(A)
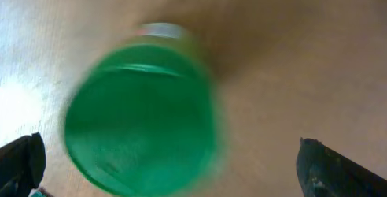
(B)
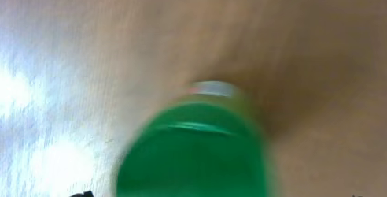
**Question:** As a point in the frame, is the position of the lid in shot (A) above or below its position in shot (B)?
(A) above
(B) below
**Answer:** (A)

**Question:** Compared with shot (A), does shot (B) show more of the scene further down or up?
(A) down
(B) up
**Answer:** (B)

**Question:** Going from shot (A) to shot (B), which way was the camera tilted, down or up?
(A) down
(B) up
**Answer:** (B)

